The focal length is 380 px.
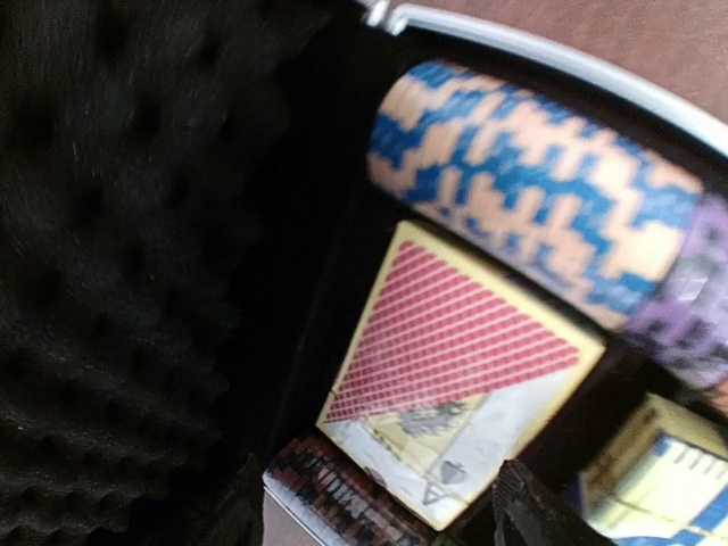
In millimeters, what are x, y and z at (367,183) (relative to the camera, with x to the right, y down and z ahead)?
(-2, -26, 97)

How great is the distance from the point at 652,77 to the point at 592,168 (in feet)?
0.186

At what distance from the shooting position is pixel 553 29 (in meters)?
0.091

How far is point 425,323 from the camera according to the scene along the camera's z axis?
0.353 ft

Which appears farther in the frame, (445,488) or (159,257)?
(445,488)

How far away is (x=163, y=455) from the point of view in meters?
0.124

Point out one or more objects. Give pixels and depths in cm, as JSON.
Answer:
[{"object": "blue card box", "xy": [660, 466], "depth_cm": 6.2}, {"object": "red card box", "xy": [455, 364], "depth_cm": 10.5}]

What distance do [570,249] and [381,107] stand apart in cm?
5.2

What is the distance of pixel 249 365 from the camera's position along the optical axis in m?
0.133

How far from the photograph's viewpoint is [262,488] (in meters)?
0.097

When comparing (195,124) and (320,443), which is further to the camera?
(320,443)

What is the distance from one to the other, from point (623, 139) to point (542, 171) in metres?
0.021

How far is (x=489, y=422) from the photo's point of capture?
10.1 cm

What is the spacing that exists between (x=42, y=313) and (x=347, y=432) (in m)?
0.108

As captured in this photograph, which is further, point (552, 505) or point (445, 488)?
point (445, 488)

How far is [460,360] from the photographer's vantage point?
0.338ft

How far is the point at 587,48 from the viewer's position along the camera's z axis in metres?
0.087

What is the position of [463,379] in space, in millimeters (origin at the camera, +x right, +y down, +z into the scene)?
(25, 27, 104)
